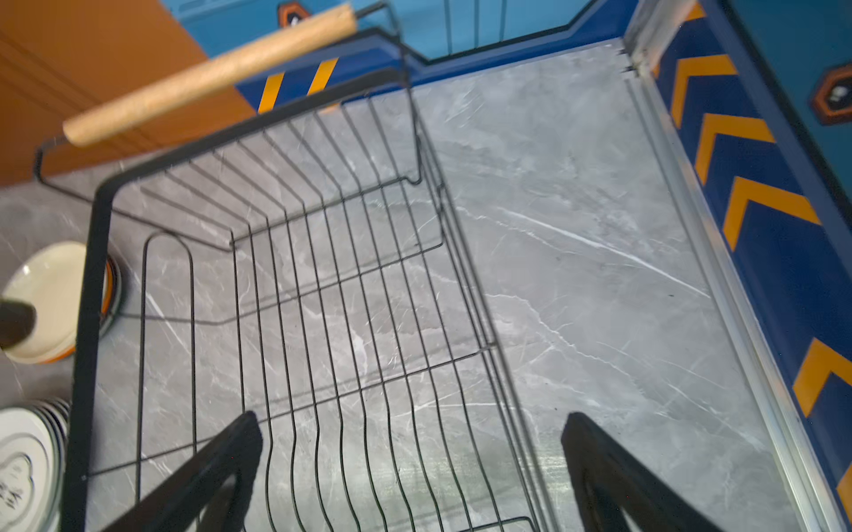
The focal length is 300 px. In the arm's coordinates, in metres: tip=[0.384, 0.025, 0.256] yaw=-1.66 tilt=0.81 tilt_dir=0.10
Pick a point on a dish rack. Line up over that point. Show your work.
Dish rack: pixel (306, 307)
Going straight down, the gripper lands at: (456, 383)
Error right in the image ≈ -0.184 m
Error up in the image ≈ 0.082 m
Image right, in the arm's axes = (cos(yaw), sin(yaw)) = (cos(-1.66), sin(-1.66)) = (-0.089, -0.996)
Image up, in the arm's axes = (-sin(yaw), cos(yaw)) = (0.996, -0.089)
Move = error right × image right + error up × image up = -0.184 × (-0.089, -0.996) + 0.082 × (0.996, -0.089) = (0.098, 0.176) m
Goal = tip + move = (0.384, 0.025) + (0.098, 0.176) = (0.482, 0.201) m
Distance to move = √(0.098² + 0.176²) = 0.201 m
Lined up already (within 0.02 m)? 0.201 ≥ 0.02, so no
